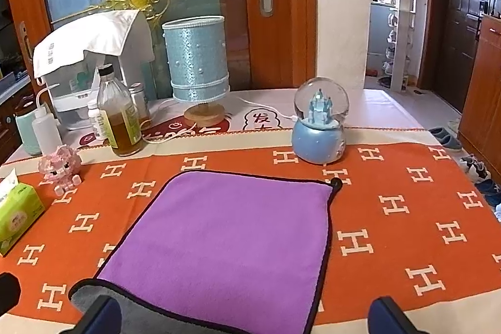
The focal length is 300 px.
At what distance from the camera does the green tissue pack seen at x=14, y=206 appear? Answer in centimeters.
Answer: 42.8 centimeters.
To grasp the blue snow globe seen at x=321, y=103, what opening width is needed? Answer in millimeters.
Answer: 82 millimeters.
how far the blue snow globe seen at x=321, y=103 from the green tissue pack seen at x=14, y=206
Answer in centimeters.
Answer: 58.0 centimeters.
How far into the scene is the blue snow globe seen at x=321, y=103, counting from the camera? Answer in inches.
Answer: 19.4 inches.
